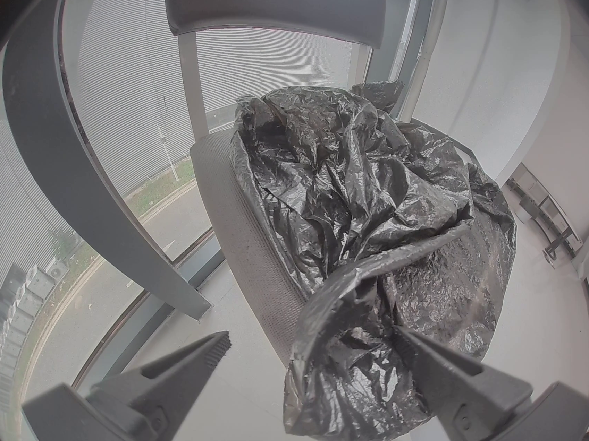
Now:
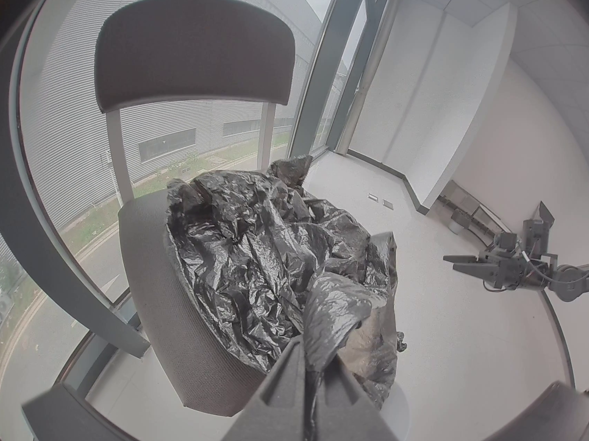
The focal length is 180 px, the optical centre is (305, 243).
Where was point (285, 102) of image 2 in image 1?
[376, 43]
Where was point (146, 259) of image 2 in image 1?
[235, 192]
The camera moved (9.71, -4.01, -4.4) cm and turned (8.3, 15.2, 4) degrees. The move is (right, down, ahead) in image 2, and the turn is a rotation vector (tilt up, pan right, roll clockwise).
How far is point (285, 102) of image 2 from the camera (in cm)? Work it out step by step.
Match in image 1: (376, 43)
Lens distortion: too large to triangulate
Depth: about 36.7 cm
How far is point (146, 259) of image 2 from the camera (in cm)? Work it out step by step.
Match in image 1: (235, 192)
Lens distortion: too large to triangulate
Depth: about 18.3 cm
